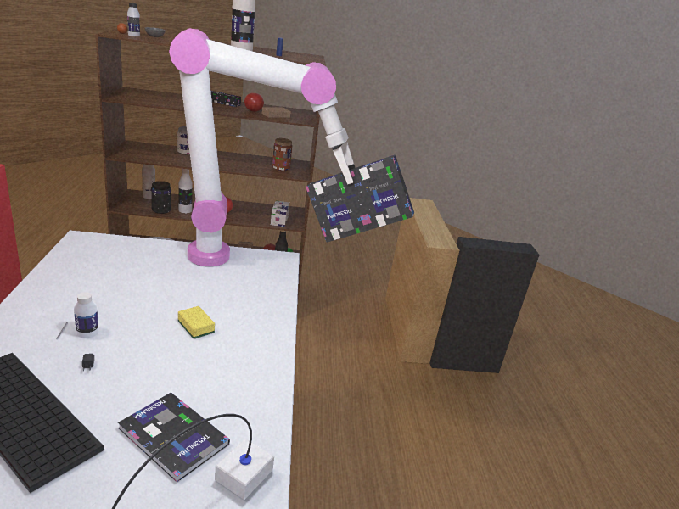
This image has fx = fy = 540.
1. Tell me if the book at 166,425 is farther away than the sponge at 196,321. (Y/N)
N
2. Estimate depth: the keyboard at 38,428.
97.9 centimeters
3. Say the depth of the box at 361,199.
159.9 centimeters
